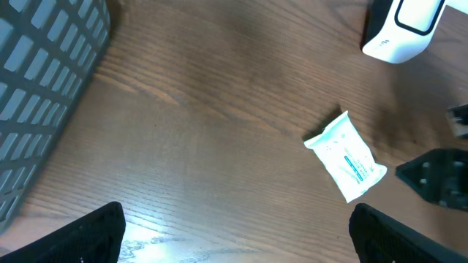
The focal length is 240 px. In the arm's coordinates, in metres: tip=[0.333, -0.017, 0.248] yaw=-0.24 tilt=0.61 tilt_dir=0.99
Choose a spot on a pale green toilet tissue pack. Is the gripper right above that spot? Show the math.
Pale green toilet tissue pack: at (340, 148)
Spot straight below the gripper: (193, 175)
Error right in the picture ≈ 0.233 m
Error up in the picture ≈ 0.042 m
Picture right, in the arm's axes = (cos(yaw), sin(yaw)) = (cos(-0.24), sin(-0.24)) = (0.971, -0.238)
Picture up, in the arm's axes = (-sin(yaw), cos(yaw)) = (0.238, 0.971)
Move = error right × picture right + error up × picture up = 0.233 × (0.971, -0.238) + 0.042 × (0.238, 0.971) = (0.236, -0.015) m
Goal = tip + move = (0.333, -0.017) + (0.236, -0.015) = (0.569, -0.032) m
Distance to move = √(0.236² + (-0.015)²) = 0.236 m
Lined up (within 0.02 m)? 0.236 ≥ 0.02, so no
